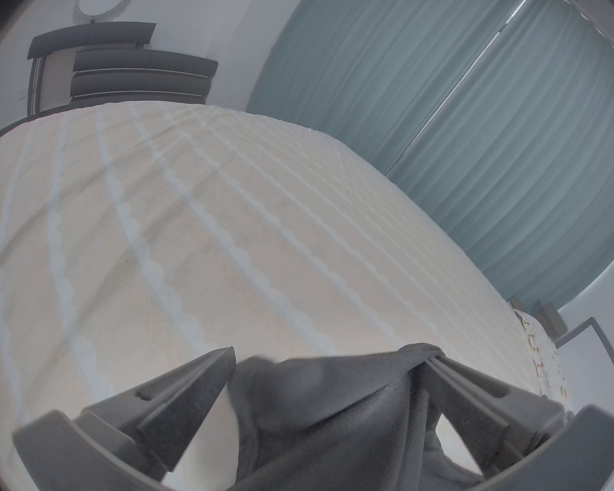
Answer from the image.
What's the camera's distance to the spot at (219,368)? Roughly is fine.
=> 8 cm
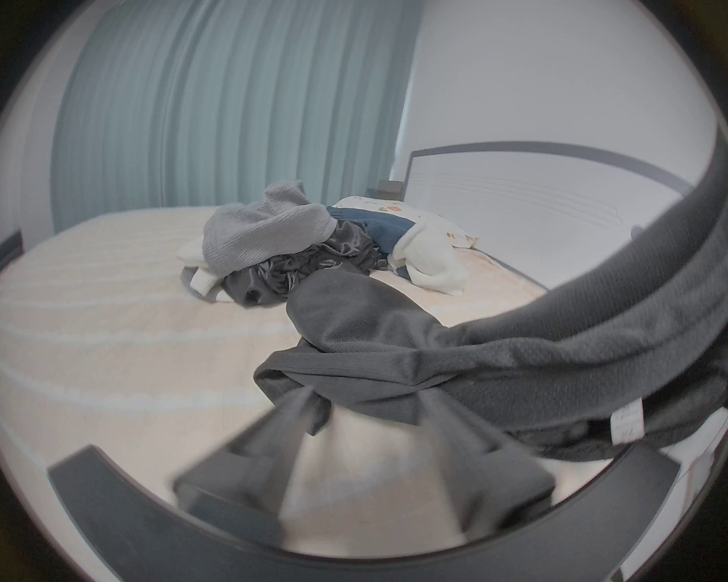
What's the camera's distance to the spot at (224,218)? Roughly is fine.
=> 19 cm
